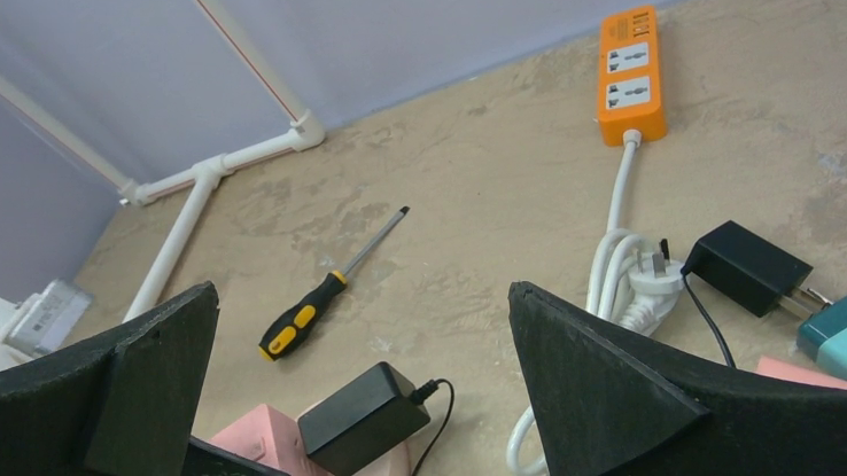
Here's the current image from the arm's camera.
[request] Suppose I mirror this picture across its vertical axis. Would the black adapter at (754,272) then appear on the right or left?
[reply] left
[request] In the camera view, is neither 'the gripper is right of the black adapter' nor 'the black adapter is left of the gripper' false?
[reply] no
